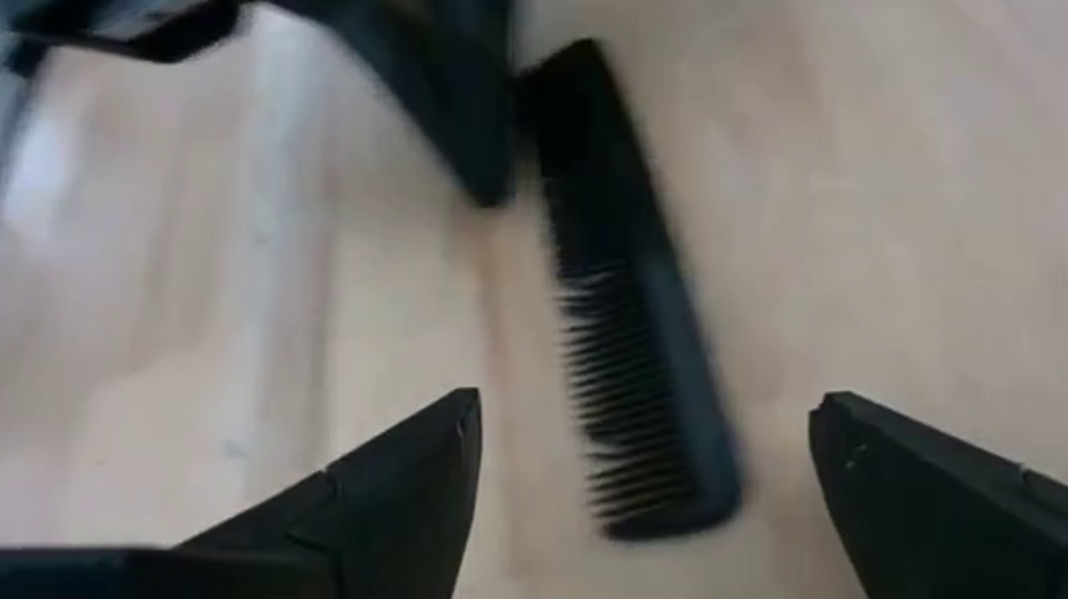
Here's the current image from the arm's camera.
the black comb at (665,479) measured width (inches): 1
